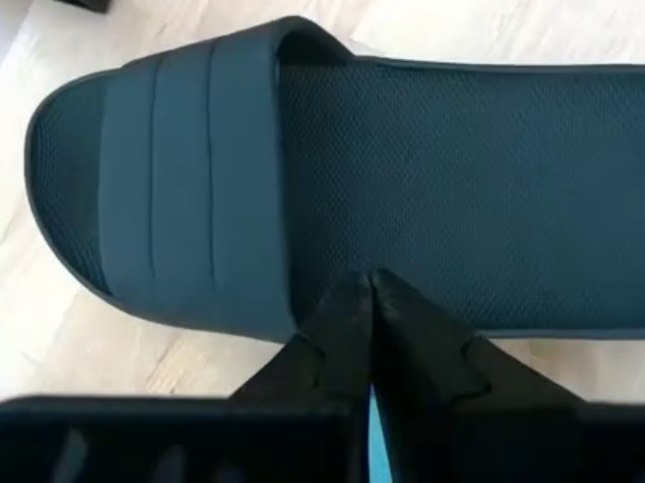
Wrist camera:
the black slide forward separation from the gripper tips along the gripper's pointing direction - 3.1 cm
